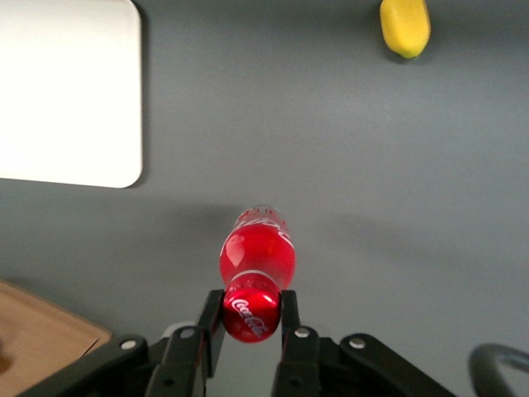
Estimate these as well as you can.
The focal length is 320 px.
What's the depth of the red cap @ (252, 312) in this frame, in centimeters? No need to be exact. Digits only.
14
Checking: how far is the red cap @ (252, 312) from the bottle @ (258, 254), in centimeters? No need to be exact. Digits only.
5
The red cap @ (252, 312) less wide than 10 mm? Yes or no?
no
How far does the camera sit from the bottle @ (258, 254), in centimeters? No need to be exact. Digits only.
18
